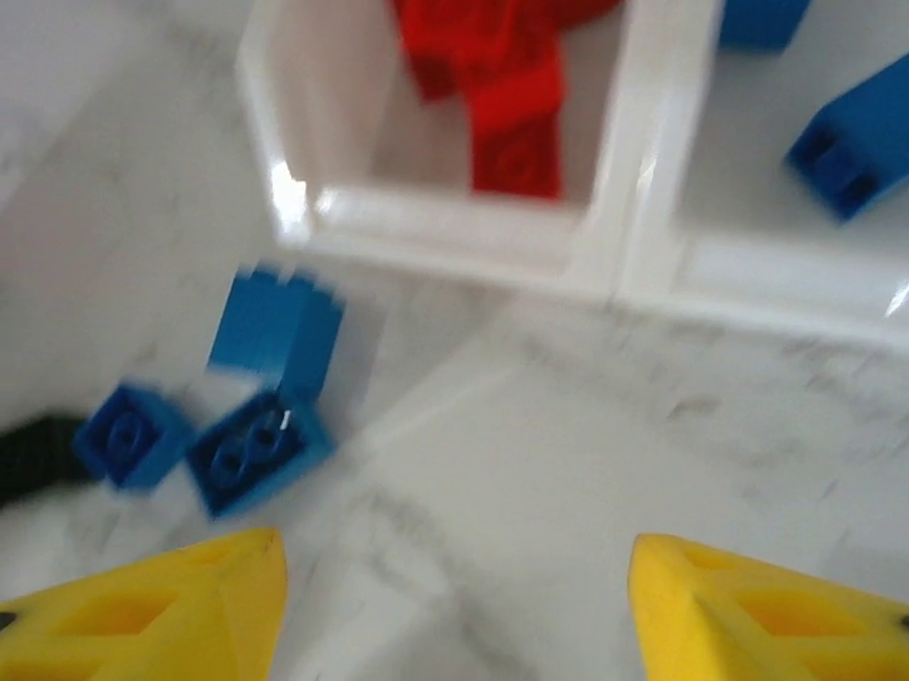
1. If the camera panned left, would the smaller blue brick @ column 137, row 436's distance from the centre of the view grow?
No
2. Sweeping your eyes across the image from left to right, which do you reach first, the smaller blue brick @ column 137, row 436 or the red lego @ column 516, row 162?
The smaller blue brick
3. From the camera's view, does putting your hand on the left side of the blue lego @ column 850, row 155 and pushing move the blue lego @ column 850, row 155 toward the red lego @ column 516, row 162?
No
